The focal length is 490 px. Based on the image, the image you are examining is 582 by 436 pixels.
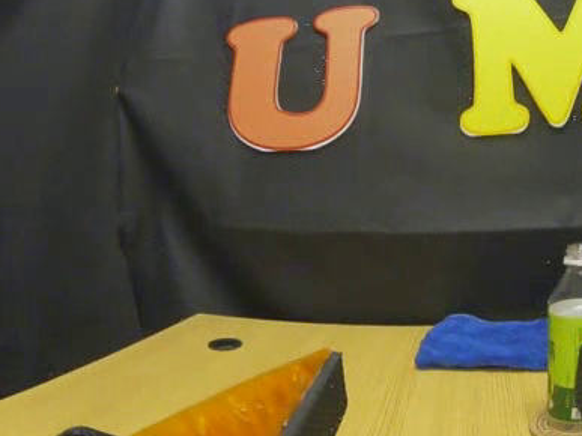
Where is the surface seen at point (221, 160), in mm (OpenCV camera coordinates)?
(-137, -121, 920)

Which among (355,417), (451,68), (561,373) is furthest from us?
(451,68)

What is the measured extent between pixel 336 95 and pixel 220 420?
2.521ft

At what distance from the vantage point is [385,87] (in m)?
0.769

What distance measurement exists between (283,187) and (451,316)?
0.380m

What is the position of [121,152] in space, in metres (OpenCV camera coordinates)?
(-0.379, -0.143, 0.999)

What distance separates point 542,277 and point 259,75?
65.0 centimetres

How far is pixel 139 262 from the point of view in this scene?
1007 millimetres

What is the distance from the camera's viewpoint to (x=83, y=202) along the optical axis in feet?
3.089

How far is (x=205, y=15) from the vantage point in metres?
0.934

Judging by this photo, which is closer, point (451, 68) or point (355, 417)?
point (355, 417)

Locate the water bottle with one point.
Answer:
[578, 336]

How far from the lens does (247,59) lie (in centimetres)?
90.2

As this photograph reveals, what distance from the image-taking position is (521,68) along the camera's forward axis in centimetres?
64.3

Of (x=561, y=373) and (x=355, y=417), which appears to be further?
(x=355, y=417)

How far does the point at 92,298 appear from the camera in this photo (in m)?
0.944

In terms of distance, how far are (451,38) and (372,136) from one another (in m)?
0.230

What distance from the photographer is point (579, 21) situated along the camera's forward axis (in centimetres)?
58.3
